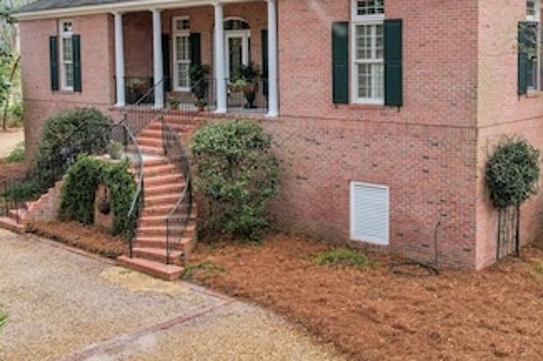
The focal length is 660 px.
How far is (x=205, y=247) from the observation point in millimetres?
13288

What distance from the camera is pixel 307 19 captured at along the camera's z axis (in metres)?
13.3

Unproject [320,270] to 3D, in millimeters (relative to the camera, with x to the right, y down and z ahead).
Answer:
(890, 1576, 11786)

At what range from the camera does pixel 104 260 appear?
13.2m

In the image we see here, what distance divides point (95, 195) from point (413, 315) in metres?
8.28

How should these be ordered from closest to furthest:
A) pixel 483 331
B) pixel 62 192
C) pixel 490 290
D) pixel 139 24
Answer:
pixel 483 331
pixel 490 290
pixel 62 192
pixel 139 24

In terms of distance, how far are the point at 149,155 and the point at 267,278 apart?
5.41 m

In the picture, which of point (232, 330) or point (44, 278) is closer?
point (232, 330)

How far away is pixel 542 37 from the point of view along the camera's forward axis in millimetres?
13328

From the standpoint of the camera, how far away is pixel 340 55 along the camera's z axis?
12.6m

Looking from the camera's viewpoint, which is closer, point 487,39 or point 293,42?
point 487,39

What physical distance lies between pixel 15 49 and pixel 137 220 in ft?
103

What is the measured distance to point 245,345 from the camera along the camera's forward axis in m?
9.08

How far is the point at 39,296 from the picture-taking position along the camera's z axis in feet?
37.2

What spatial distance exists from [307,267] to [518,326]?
4069mm

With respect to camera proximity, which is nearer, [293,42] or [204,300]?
[204,300]

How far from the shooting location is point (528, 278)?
1115cm

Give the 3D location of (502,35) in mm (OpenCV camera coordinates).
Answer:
(4296, -2689, 11655)

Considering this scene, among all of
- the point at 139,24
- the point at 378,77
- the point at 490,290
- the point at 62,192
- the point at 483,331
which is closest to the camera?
the point at 483,331

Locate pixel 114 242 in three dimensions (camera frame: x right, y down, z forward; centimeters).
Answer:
(-316, 122, 1400)

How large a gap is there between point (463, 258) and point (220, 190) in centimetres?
475

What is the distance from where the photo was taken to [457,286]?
426 inches

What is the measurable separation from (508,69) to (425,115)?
79.2 inches
